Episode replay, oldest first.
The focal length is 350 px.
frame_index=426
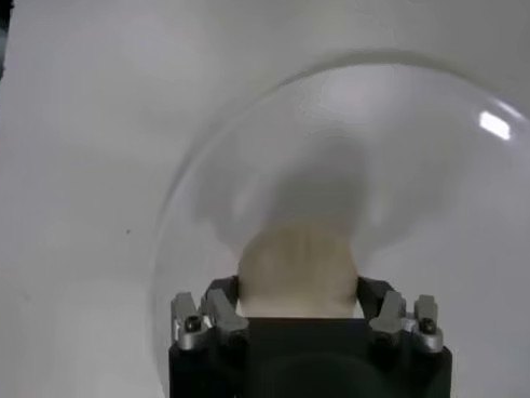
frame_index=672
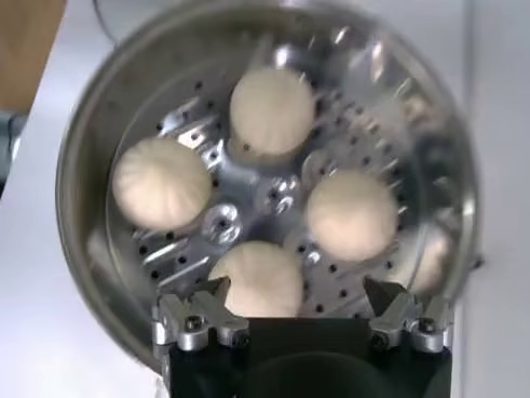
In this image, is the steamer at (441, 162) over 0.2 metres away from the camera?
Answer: Yes.
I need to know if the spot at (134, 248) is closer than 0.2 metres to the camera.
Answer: No.
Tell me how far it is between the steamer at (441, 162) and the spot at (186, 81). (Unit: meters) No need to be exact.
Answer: 0.24 metres.
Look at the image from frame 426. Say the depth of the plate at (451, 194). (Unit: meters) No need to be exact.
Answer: 0.25 metres.
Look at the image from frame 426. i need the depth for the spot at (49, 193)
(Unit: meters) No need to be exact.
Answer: 0.27 metres.
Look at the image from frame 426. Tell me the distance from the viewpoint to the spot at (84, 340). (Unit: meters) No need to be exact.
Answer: 0.27 metres.
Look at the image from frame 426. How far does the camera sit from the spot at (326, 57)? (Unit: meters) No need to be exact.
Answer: 0.26 metres.
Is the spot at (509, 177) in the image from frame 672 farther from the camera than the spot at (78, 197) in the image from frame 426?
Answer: Yes.
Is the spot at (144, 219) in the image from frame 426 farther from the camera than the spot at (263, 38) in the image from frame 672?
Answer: No.
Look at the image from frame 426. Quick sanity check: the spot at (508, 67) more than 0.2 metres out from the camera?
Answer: Yes.
